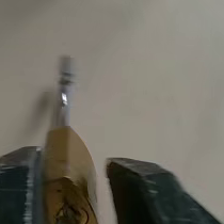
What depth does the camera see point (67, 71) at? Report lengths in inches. 5.6 in.
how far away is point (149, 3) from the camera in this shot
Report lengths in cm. 19.8 cm.
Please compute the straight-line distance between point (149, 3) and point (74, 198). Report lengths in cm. 12.3 cm.
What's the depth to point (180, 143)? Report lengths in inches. 6.5 in.
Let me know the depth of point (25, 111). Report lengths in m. 0.126 m.
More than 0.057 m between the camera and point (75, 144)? Yes.
